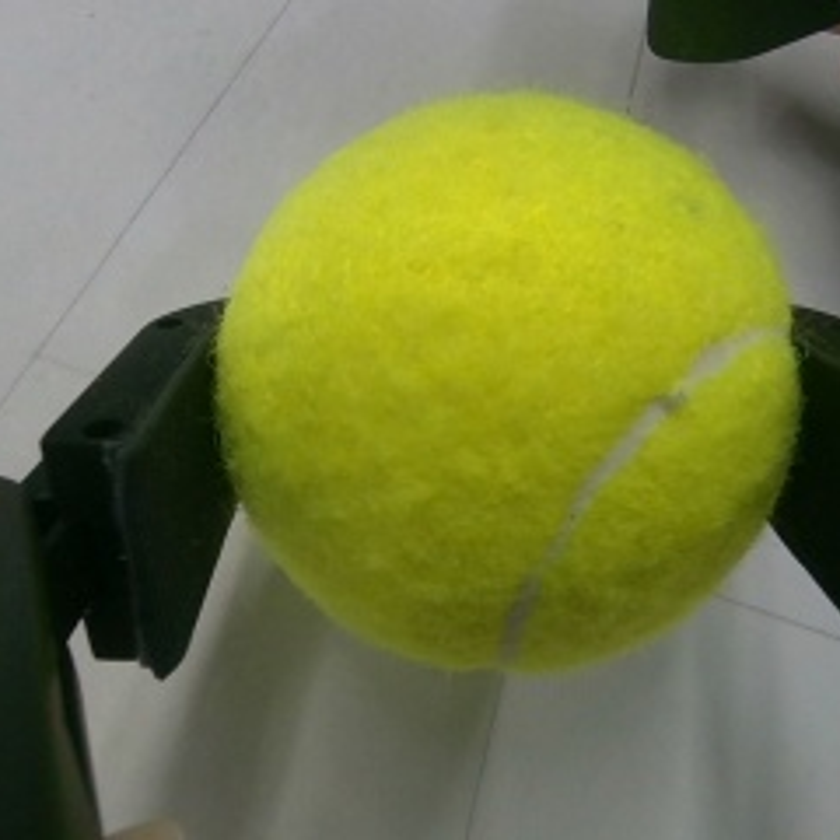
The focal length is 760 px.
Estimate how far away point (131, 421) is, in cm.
6.9
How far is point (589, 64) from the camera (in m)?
0.21
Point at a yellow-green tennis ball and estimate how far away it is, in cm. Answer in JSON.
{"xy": [509, 400], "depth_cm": 5.7}
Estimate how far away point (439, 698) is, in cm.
11.7
